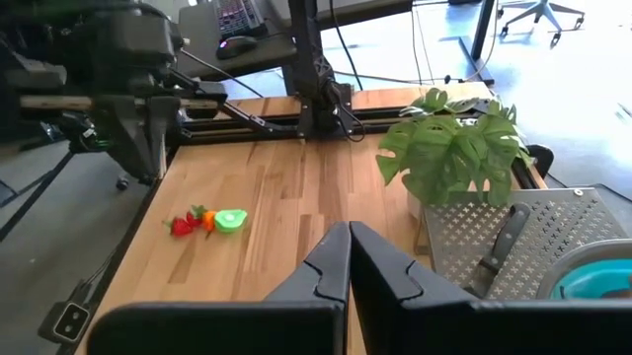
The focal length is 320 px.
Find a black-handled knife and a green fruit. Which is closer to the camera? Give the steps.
Black-handled knife: pixel (490, 264), depth: about 33.7 cm
Green fruit: pixel (229, 217), depth: about 57.5 cm
Compare the depths: 33.7 < 57.5
Answer: black-handled knife
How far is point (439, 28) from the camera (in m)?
2.96
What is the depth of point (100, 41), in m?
0.26
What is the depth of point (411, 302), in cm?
5.7
